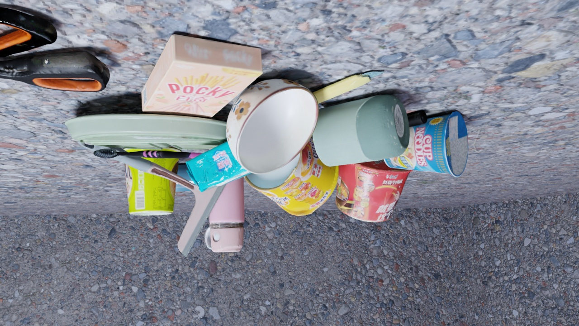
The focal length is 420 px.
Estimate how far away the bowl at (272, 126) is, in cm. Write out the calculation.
Opposite edges: (270, 79), (270, 171)
Real size ~ 10.7 cm
Apparent size = 171 - 79 = 92 px
Distance from the camera = focal length * real size / apparent size = 420 * 10.7 / 92 = 48.8 cm
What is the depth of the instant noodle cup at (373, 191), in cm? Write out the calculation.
Opposite edges: (338, 171), (410, 171)
Real size ~ 13.1 cm
Apparent size = 410 - 338 = 72 px
Distance from the camera = focal length * real size / apparent size = 420 * 13.1 / 72 = 76.4 cm
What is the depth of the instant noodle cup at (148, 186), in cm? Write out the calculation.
Opposite edges: (151, 158), (151, 215)
Real size ~ 11.0 cm
Apparent size = 215 - 158 = 57 px
Distance from the camera = focal length * real size / apparent size = 420 * 11.0 / 57 = 81.1 cm
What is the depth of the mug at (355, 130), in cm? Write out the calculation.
Opposite edges: (313, 141), (408, 121)
Real size ~ 13.0 cm
Apparent size = sqrt((408 - 313)**2 + (141 - 121)**2) = 97 px
Distance from the camera = focal length * real size / apparent size = 420 * 13.0 / 97 = 56.3 cm
